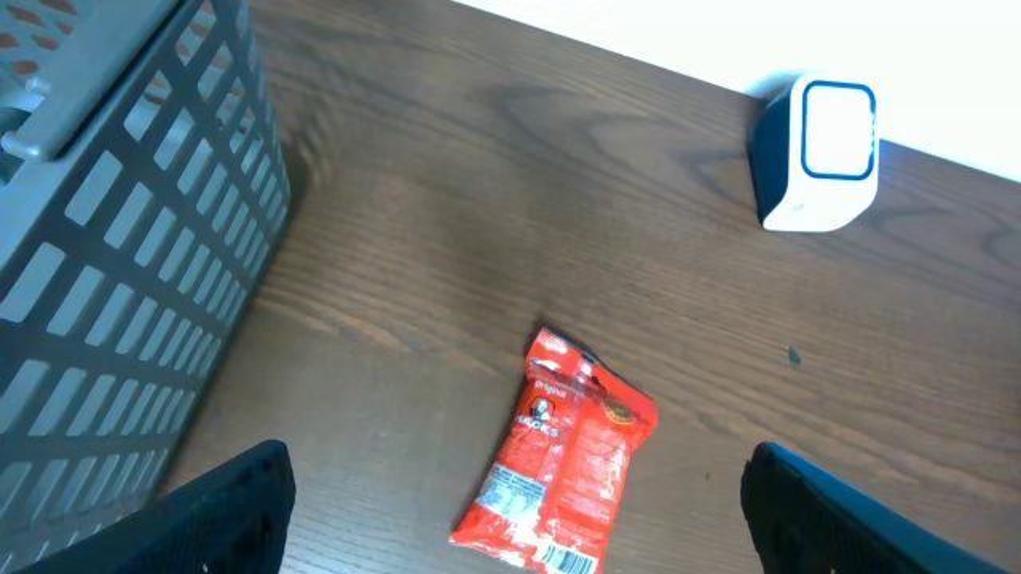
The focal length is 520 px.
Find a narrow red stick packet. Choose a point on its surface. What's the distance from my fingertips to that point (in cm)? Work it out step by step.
Where the fingertips would meet: pixel (509, 470), depth: about 9.5 cm
Narrow red stick packet: pixel (540, 517), depth: about 36.0 cm
Forward = object depth - fingertip depth = 36.0 - 9.5 = 26.5 cm
Right of the fingertips: about 1.9 cm
Down from the fingertips: about 12.7 cm
Straight-line distance = sqrt(forward^2 + right^2 + down^2) = sqrt(26.5^2 + 1.9^2 + 12.7^2) = 29.4 cm
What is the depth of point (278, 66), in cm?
47.0
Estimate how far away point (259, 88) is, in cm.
27.7
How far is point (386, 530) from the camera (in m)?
0.372
